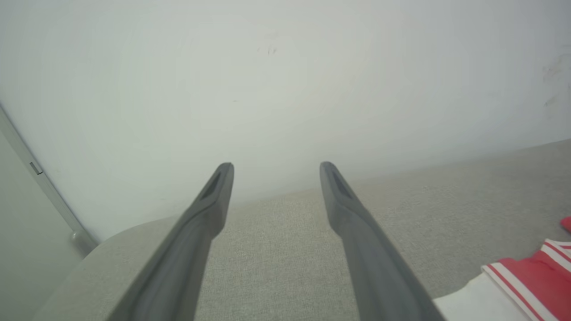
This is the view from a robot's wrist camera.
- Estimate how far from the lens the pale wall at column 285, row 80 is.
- 0.509 metres
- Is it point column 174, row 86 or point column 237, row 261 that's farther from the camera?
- Point column 174, row 86
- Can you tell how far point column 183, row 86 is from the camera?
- 0.502 metres
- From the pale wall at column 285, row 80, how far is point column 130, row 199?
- 0.545 metres
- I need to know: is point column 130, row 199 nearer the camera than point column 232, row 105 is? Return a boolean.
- False
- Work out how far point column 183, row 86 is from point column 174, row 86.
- 0.021 metres
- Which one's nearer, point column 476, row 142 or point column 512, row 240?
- Point column 512, row 240
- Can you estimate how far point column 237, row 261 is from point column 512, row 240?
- 0.331 metres
